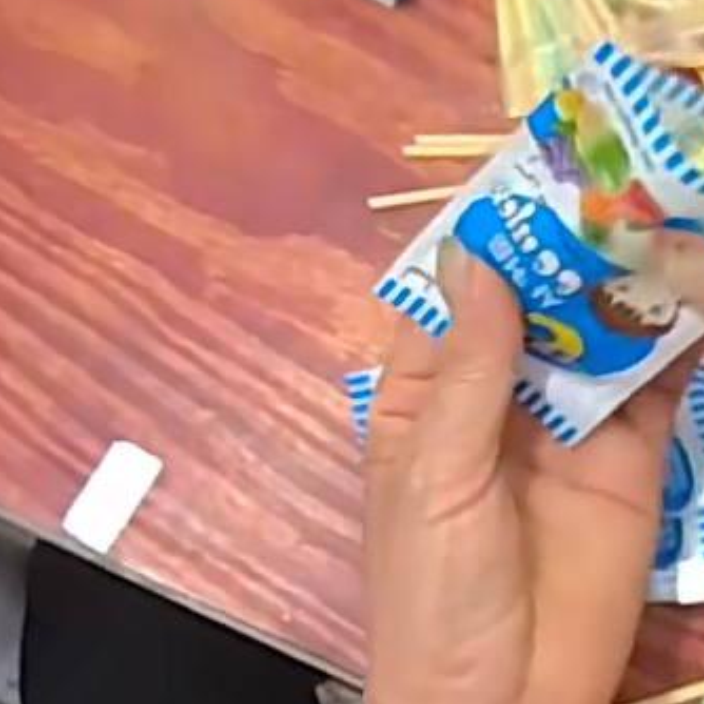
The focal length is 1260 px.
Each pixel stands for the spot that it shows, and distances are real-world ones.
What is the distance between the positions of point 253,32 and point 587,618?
24.6 centimetres

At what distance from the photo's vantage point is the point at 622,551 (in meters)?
0.316

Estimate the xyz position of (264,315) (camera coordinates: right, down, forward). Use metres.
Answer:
(-0.028, -0.012, 0.421)

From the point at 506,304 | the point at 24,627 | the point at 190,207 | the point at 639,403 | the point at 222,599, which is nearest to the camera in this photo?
the point at 506,304

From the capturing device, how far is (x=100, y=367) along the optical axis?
0.421 meters

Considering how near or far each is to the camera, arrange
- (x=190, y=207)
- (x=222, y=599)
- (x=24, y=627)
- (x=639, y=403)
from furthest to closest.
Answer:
(x=24, y=627), (x=190, y=207), (x=222, y=599), (x=639, y=403)

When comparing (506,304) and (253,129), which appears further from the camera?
(253,129)

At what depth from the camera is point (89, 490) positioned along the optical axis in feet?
1.339

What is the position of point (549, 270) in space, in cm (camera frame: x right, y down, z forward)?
(4.5, -1.8, 28.3)

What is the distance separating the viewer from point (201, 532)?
40.2 centimetres

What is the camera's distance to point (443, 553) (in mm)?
293

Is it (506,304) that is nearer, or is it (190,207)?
(506,304)

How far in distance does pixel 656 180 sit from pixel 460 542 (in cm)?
9.8

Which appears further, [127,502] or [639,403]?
[127,502]

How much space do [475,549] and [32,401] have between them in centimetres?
18.4

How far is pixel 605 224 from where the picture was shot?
0.861ft

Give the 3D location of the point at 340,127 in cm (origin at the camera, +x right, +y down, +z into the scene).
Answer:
(-0.4, -7.7, 43.5)

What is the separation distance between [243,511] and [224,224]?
9.7cm

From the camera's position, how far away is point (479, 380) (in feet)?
0.974

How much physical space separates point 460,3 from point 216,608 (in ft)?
0.736

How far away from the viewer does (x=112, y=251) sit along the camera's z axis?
431 millimetres

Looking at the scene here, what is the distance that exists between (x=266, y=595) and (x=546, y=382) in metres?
0.124

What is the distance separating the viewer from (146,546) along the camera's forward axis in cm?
40.3
